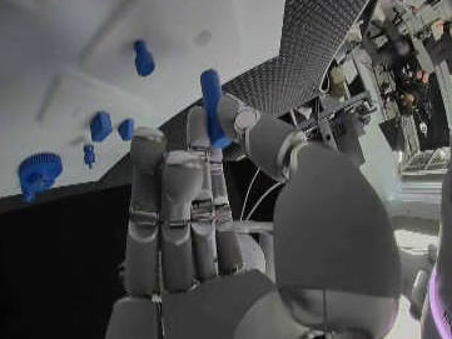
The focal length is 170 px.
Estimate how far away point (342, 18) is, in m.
0.172
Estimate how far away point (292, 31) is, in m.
0.176
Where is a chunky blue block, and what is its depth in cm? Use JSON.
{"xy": [100, 125], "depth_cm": 12.1}
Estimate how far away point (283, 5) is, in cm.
12.5
